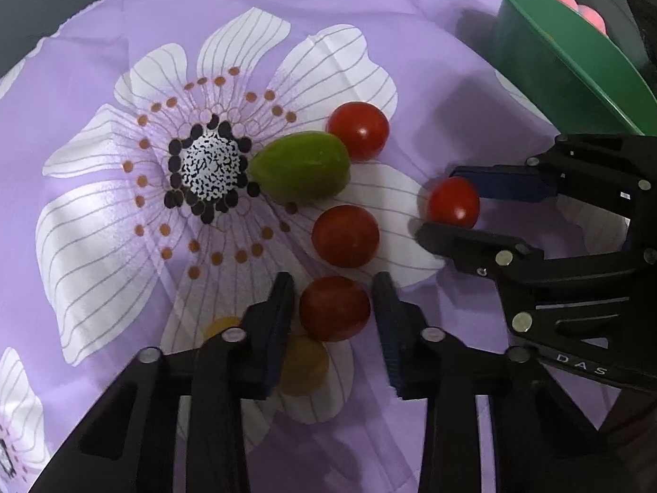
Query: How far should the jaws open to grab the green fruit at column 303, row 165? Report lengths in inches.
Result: 1.2 inches
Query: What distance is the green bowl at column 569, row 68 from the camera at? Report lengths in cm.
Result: 11.5 centimetres
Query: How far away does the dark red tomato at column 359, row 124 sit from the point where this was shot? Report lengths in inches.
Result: 5.5 inches
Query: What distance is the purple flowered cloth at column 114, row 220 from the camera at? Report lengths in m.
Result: 0.113 metres
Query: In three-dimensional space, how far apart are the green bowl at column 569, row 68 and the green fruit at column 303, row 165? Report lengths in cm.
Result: 16.2 centimetres
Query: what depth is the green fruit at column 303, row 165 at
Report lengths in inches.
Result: 4.9 inches
